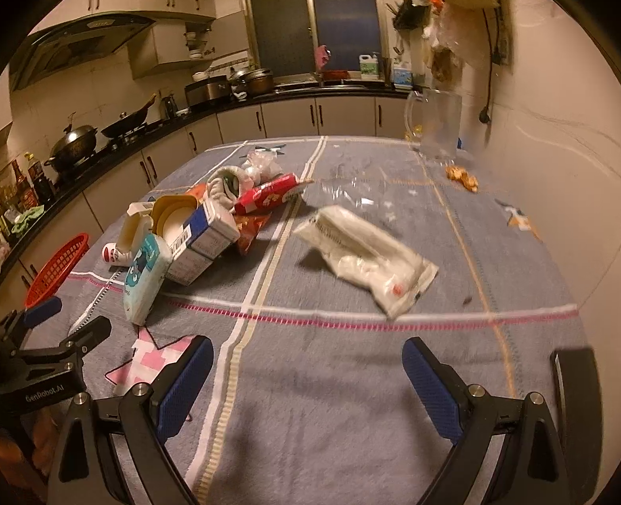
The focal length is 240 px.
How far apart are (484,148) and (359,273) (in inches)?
28.77

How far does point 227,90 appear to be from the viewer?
1.44 m

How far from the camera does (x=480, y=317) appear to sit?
0.16 metres

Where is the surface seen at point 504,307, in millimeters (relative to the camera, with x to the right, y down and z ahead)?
(175, 45, 164)

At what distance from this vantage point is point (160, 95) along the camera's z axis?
1.40 meters

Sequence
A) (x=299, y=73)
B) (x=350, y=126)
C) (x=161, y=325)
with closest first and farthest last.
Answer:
(x=161, y=325) < (x=350, y=126) < (x=299, y=73)

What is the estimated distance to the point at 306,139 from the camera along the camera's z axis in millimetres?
554

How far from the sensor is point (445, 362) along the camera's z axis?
13.9 centimetres

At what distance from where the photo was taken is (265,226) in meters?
0.28

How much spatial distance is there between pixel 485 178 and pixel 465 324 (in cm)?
35.8

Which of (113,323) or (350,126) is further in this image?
(350,126)

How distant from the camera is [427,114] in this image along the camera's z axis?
386 millimetres

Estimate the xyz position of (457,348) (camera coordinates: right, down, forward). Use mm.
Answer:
(109, 68, 145)

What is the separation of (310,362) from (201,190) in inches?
11.21

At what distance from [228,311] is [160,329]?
6.8 centimetres

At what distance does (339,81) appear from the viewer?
5.115 feet

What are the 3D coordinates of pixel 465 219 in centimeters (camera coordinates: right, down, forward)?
(19.9, -4.6, 26.7)

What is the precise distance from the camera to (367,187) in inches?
13.19

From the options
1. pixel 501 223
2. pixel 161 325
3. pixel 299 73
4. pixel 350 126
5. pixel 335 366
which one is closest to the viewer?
pixel 335 366

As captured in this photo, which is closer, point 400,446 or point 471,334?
point 400,446

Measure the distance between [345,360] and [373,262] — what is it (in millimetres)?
85

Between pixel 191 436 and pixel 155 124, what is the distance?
2.01 metres

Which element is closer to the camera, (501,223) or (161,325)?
(161,325)
